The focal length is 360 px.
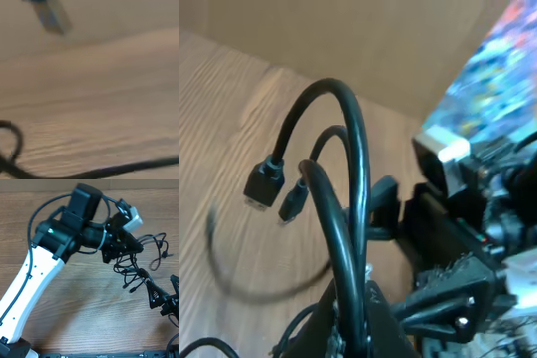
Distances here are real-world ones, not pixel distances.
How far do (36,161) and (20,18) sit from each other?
32.2 cm

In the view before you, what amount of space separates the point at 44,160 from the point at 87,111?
0.101 metres

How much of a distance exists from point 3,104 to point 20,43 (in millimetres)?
161

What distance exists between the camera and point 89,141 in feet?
1.572

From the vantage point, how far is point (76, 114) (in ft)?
1.749

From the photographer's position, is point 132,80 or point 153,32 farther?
point 153,32

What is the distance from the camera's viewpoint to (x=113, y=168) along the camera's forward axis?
1.408 feet

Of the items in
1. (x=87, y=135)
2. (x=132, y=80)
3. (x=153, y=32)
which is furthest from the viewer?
(x=153, y=32)

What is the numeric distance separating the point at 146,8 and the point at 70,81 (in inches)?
7.01

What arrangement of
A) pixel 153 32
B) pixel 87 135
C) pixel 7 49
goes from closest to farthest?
pixel 87 135, pixel 153 32, pixel 7 49

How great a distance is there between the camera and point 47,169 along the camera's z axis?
18.12 inches

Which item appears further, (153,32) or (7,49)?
(7,49)

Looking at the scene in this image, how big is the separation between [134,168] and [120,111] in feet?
0.347

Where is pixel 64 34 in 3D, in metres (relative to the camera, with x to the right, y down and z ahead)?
(-0.051, -0.105, 0.690)

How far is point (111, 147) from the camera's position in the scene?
45.8 centimetres

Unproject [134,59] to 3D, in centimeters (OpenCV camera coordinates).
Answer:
(6.9, -4.7, 59.8)

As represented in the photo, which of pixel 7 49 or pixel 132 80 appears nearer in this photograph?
pixel 132 80

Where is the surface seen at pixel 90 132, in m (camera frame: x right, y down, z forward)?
(0.000, 0.059, 0.493)

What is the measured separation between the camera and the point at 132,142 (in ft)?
1.494

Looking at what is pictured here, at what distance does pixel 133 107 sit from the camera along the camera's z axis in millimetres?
508

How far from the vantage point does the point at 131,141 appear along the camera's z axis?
0.458m

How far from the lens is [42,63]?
0.690m

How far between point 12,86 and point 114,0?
23.7 cm
